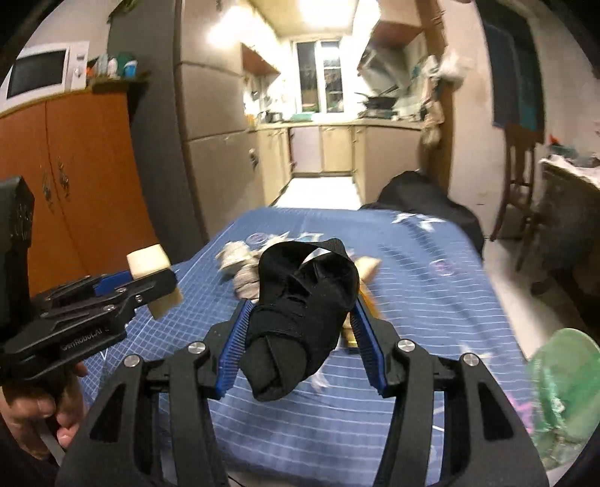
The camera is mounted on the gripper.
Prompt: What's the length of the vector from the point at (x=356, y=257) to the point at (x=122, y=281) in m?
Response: 0.37

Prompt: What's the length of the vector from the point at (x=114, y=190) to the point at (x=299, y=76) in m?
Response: 3.45

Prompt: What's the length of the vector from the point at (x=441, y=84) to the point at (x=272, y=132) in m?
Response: 1.55

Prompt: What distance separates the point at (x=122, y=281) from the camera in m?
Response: 0.15

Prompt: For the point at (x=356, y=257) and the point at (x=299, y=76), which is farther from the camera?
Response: point at (x=299, y=76)

